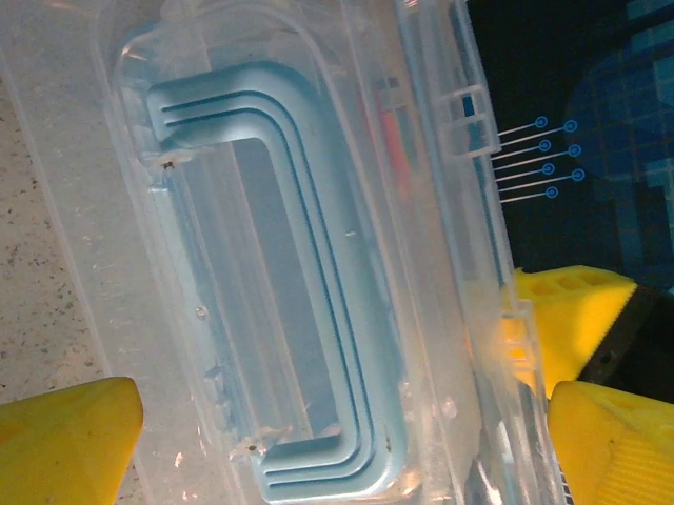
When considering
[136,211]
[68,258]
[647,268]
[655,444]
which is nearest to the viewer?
[655,444]

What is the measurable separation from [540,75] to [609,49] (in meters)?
0.089

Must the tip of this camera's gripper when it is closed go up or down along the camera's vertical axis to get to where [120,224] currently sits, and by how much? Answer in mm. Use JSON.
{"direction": "up", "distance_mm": 51}

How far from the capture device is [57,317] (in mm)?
224

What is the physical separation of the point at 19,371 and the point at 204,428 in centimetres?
11.7

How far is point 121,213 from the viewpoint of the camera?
9.99 inches

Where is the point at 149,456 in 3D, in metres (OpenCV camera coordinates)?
(-0.116, 0.126, 0.251)

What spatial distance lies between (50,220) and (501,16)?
69.4 centimetres

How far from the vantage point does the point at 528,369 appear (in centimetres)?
15.3

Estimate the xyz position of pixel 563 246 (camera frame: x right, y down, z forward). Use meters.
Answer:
(0.351, -0.008, 0.630)

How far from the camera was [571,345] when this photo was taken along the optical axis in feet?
0.509

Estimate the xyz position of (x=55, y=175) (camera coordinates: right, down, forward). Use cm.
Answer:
(-15.9, -4.3, 22.9)

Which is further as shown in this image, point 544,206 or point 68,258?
point 544,206

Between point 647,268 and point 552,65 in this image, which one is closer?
point 647,268

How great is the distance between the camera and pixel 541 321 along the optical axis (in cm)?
14.8

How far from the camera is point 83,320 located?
233 millimetres

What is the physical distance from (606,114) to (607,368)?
1.795ft

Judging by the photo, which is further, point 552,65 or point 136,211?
point 552,65

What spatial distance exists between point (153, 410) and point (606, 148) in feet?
2.113

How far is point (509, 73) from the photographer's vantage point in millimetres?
651

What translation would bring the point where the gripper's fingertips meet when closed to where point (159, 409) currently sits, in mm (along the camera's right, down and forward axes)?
(-114, 66, 165)

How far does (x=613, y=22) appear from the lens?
554 millimetres

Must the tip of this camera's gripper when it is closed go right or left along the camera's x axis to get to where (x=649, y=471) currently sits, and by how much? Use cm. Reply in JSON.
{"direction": "right", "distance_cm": 4.8}

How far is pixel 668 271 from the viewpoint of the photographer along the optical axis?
0.550m

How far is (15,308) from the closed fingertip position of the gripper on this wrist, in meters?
0.206

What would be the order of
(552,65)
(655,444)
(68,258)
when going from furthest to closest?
(552,65) → (68,258) → (655,444)

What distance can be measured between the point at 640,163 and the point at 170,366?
2.067 ft
